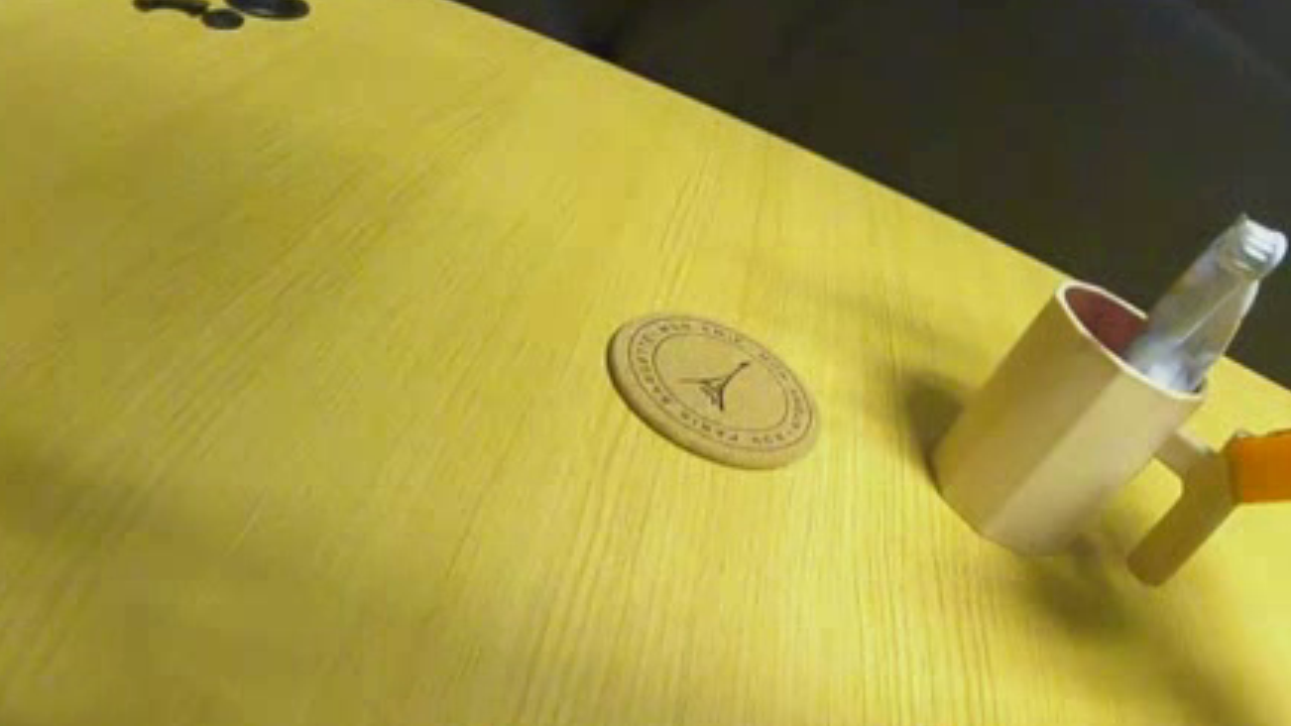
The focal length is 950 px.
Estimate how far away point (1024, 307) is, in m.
0.607
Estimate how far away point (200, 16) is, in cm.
44.9
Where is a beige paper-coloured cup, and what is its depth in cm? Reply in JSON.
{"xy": [1069, 418], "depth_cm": 34.2}
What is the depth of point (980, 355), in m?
0.518
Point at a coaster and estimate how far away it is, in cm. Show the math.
Position in the image: (712, 388)
Opposite edges: (613, 340), (809, 438)
Size in pixels = √((809 − 613)² + (438 − 340)²) = 219 px
True size ≈ 8.9 cm
Distance from the camera = focal length × true size / size in pixels = 950 × 8.9 / 219 = 38.6 cm
